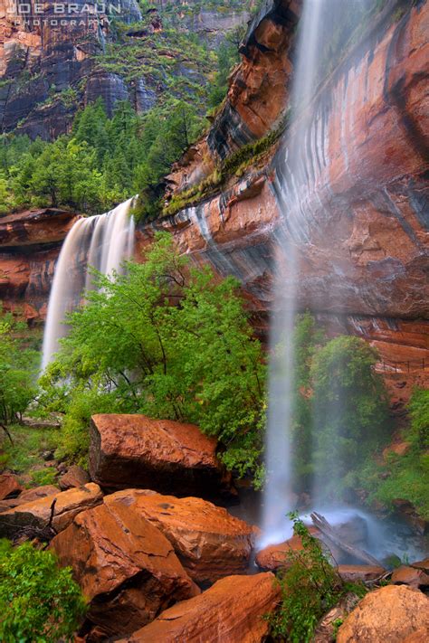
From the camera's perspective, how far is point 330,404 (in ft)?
32.3

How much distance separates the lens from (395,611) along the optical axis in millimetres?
3725

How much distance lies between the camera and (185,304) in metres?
11.9

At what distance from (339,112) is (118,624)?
10.8 m

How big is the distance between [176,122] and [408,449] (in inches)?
845

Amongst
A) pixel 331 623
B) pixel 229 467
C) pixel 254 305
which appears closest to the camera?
pixel 331 623

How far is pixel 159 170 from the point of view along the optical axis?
23.2 m

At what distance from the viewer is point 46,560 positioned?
4.12 metres

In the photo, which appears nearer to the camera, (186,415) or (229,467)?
(229,467)

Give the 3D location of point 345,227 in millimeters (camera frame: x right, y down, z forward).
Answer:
(3586, -2581, 10328)

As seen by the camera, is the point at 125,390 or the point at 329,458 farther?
the point at 125,390

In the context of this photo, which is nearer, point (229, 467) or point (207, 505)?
point (207, 505)

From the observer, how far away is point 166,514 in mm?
7309

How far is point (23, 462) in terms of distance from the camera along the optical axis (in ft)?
41.1

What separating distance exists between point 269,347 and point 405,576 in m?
11.4

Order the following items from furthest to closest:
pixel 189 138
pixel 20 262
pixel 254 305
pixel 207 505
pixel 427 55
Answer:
pixel 20 262 > pixel 189 138 > pixel 254 305 > pixel 207 505 > pixel 427 55

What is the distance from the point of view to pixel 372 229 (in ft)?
31.9

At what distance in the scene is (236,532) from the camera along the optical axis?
7473mm

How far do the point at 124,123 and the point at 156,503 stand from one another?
5145cm

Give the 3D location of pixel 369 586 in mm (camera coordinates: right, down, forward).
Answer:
(2326, 3974, 5645)

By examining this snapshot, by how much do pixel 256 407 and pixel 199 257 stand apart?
925 cm

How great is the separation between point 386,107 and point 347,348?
541 cm

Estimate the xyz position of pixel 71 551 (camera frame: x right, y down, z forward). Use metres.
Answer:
(-2.29, 3.66, 6.00)
